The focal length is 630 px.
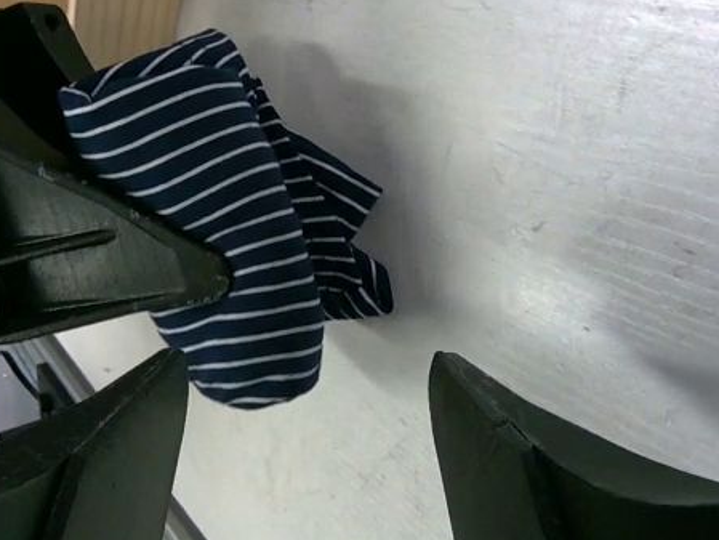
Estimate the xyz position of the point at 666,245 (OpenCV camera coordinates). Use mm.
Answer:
(69, -5, 148)

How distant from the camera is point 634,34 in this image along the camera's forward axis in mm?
144

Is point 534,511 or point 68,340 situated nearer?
point 534,511

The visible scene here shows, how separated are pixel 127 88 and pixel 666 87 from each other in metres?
0.130

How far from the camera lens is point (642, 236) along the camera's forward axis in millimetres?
152

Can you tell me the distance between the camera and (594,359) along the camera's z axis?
16.7 cm

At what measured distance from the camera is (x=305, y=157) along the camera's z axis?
200mm

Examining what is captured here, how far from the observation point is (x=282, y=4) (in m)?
0.231

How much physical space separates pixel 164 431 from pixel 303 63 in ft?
0.492

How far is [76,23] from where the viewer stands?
26.1 cm

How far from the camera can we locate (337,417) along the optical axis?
0.256 meters

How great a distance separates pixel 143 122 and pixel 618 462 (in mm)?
137

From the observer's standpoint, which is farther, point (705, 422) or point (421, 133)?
point (421, 133)

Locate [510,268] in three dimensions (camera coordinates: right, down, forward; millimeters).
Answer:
(42, 0, 180)

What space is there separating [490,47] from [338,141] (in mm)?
68

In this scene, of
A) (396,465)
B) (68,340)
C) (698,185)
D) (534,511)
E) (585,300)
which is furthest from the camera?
(68,340)

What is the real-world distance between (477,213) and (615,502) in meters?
0.128

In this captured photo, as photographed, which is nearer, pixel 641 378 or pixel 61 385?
pixel 641 378

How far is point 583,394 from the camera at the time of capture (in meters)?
0.171

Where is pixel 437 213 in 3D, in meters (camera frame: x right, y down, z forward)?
(0.024, -0.017, 0.196)

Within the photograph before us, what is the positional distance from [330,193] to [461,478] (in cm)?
10.8

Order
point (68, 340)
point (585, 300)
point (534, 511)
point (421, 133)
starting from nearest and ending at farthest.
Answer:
point (534, 511) < point (585, 300) < point (421, 133) < point (68, 340)

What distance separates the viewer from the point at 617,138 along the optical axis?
15.1 cm
